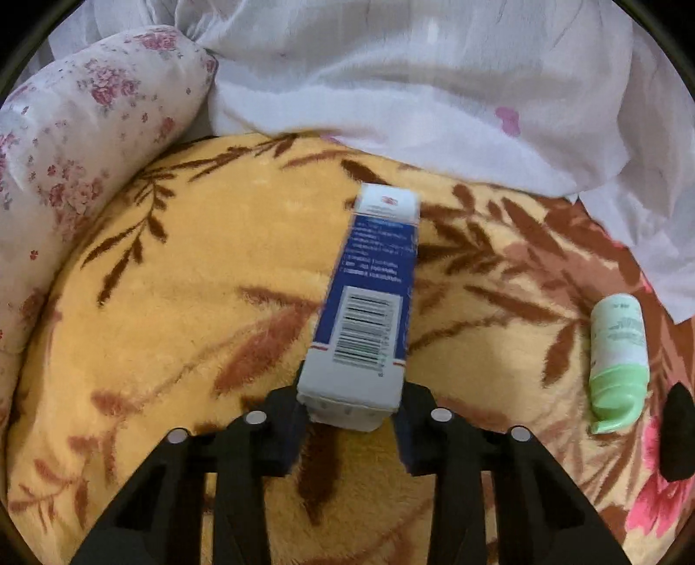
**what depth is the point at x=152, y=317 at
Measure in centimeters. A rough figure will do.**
The camera is 15 centimeters from the point at x=152, y=317.

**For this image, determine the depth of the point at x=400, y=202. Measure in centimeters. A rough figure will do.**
I'd say 13 centimeters.

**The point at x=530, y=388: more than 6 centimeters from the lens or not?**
Yes.

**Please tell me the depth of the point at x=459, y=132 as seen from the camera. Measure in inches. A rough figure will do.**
Approximately 8 inches.

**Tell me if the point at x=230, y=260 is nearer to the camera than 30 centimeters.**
Yes.

